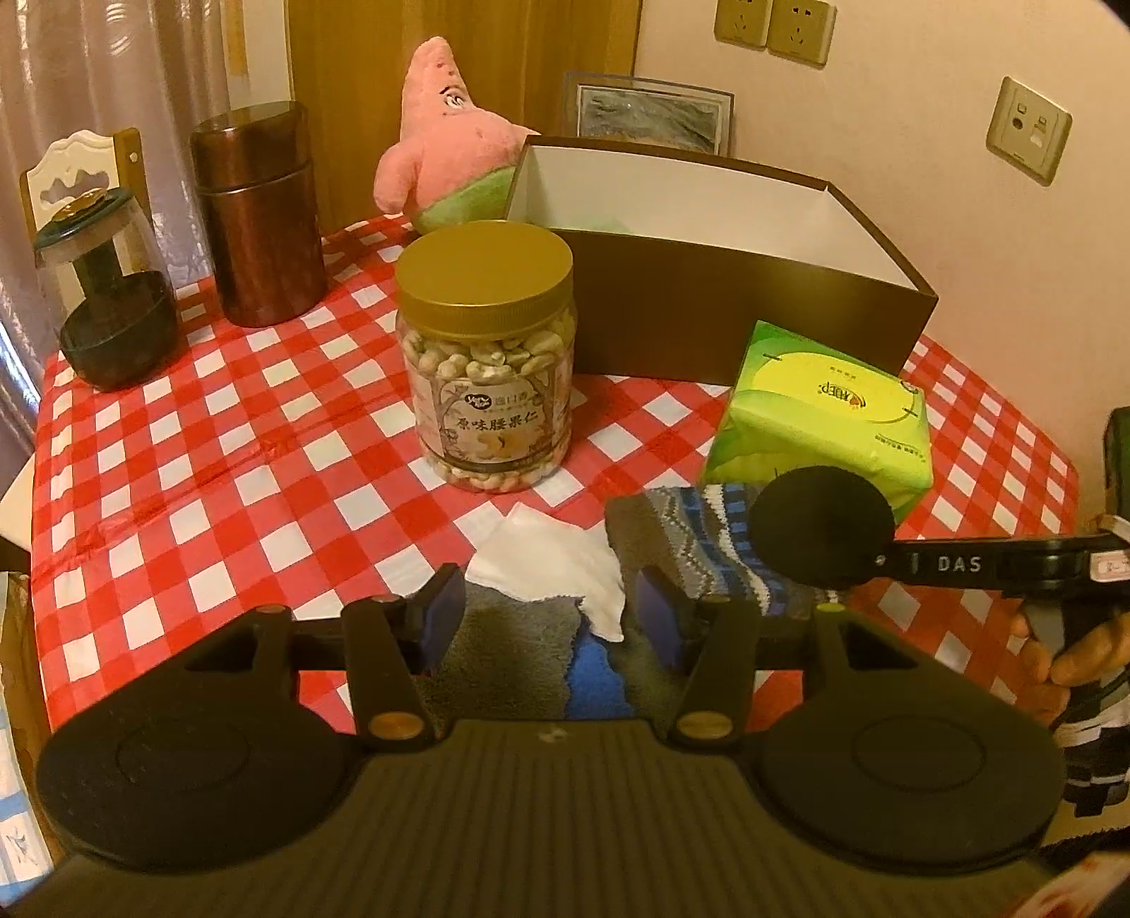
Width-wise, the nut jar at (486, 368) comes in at 0.091 m.
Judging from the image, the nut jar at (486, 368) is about 0.161 m long.
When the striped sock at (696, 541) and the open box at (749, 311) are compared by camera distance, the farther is the open box.
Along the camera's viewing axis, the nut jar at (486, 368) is 0.255 m out.
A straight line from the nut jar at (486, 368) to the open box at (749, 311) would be 0.204 m long.
